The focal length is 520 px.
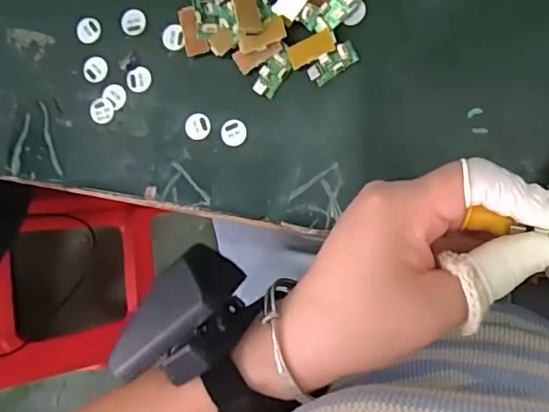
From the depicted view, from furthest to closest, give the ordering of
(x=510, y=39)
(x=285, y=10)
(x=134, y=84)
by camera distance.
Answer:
(x=134, y=84), (x=285, y=10), (x=510, y=39)

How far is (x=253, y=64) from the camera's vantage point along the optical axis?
341 mm

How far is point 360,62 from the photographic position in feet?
1.026

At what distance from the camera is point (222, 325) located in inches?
9.41

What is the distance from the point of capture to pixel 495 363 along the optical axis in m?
0.278

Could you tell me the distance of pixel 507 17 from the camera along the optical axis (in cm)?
29.2

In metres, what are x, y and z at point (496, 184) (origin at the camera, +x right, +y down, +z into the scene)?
(0.090, -0.009, 0.195)

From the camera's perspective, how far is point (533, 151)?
0.942 feet

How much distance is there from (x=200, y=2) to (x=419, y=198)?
0.225m

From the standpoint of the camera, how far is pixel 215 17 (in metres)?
0.351

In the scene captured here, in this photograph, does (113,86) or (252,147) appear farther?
(113,86)

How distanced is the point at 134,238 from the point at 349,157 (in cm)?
84.2

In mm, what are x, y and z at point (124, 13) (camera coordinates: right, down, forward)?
(-95, -129, 382)

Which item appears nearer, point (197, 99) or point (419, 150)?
point (419, 150)

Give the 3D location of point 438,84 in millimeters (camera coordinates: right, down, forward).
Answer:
(100, -73, 300)

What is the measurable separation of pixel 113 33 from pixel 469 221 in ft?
0.928

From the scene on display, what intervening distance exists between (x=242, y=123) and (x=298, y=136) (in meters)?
0.041

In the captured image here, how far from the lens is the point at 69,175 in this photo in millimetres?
384

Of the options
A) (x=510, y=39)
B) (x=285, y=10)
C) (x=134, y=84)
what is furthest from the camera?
(x=134, y=84)

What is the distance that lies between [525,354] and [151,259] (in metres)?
0.951

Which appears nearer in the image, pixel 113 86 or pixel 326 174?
pixel 326 174

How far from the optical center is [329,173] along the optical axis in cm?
31.8

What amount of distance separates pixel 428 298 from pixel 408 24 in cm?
18.3
